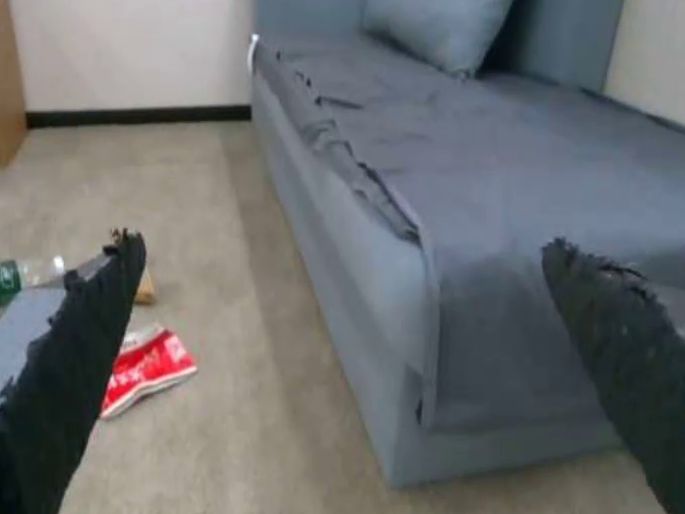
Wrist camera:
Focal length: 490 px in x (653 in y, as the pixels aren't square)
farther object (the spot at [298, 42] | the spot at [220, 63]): the spot at [220, 63]
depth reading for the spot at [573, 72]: 1.26m
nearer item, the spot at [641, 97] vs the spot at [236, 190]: the spot at [641, 97]
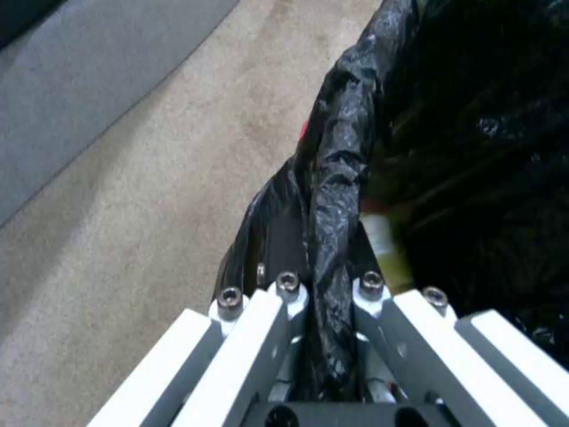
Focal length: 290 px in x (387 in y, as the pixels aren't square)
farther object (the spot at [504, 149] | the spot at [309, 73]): the spot at [309, 73]
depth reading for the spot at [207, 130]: 0.57m
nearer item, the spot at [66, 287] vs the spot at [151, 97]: the spot at [66, 287]
